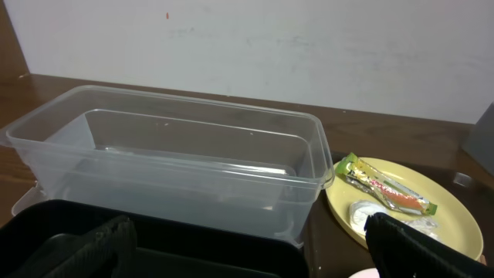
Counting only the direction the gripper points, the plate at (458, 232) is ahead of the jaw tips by 6in.
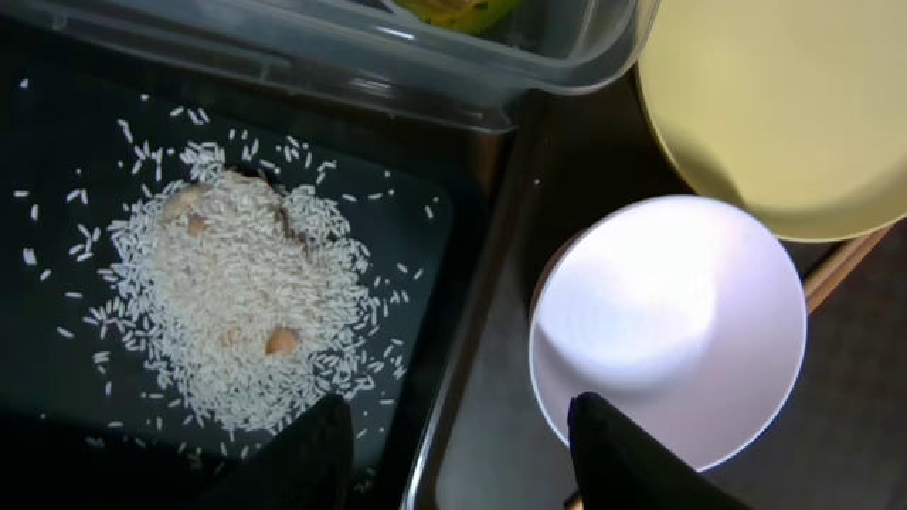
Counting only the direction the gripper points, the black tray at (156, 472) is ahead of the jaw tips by 3in.
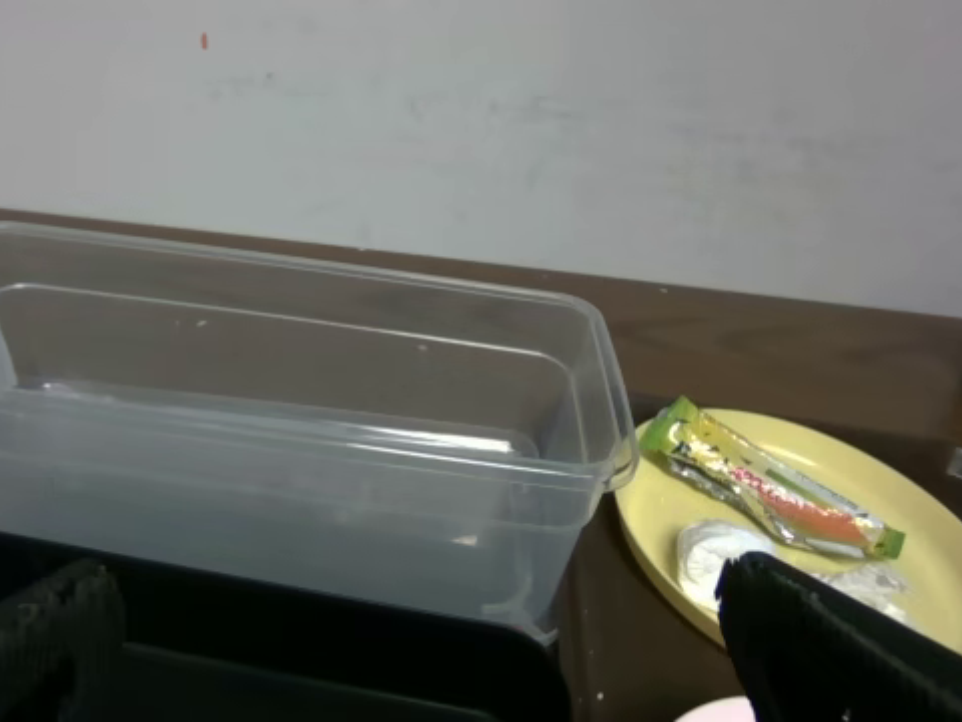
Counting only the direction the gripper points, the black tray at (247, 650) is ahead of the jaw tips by 4in.
